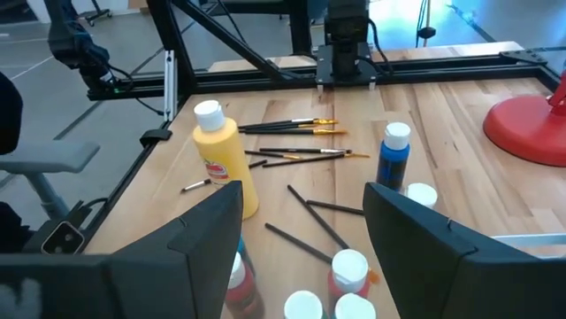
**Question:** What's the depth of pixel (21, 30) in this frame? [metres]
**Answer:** Its depth is about 4.957 m.

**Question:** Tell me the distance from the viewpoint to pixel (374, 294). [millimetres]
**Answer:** Its depth is about 292 mm.

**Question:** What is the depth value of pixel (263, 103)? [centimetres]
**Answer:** About 60.5 cm.

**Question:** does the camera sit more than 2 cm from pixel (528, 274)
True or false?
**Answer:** true

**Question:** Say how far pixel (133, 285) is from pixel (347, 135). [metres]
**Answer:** Looks like 0.474 m.

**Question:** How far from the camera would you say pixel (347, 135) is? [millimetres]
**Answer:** The depth is 491 mm.

